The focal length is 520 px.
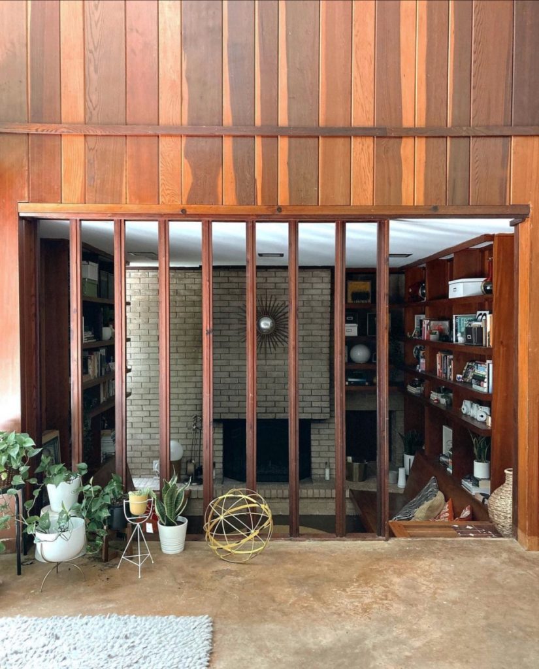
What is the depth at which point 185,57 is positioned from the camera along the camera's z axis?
280cm

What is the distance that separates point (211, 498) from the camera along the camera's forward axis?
3.00m

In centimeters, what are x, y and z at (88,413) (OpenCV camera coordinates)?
(-151, 66, 434)

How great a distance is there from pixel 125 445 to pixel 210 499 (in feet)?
1.88

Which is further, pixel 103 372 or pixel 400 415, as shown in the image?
pixel 400 415

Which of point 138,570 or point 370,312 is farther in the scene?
point 370,312

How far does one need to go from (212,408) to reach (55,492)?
0.90 meters

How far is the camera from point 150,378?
6180 mm

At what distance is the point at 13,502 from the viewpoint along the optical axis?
2828mm

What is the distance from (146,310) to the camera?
614cm

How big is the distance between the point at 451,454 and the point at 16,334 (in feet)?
12.9

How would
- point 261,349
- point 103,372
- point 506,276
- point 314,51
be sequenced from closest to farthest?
point 314,51 < point 506,276 < point 103,372 < point 261,349

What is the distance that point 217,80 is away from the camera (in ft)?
9.21

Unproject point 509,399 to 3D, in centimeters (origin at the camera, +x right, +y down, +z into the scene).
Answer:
(168, 46, 364)

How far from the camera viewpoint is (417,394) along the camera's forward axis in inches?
223

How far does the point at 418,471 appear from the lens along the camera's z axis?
17.8ft

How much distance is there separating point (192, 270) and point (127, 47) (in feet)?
11.1

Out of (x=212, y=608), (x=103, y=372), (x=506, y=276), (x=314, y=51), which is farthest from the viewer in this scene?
(x=103, y=372)

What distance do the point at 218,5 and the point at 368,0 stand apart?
807mm

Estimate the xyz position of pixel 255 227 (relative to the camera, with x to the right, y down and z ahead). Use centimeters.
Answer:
(-8, -60, 291)

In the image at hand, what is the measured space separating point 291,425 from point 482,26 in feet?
7.93

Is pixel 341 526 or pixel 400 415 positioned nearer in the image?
pixel 341 526

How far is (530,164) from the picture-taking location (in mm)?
2869
